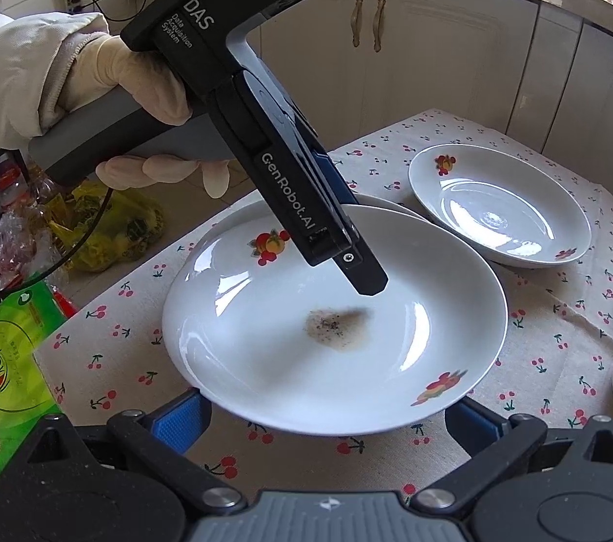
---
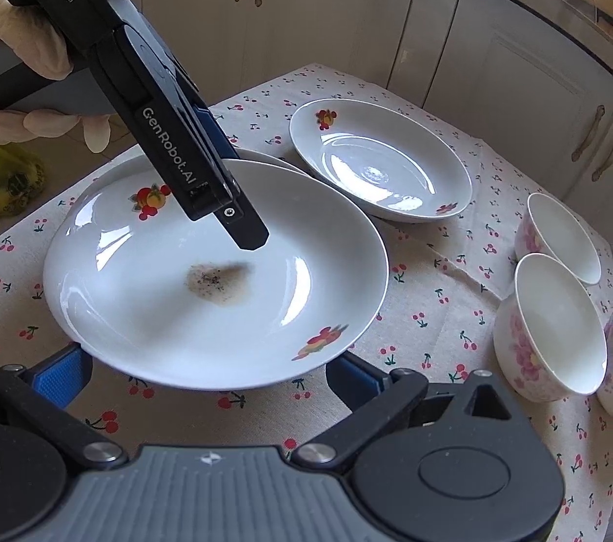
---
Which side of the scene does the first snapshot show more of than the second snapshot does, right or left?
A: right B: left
B
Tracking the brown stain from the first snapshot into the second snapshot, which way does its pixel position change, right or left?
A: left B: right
A
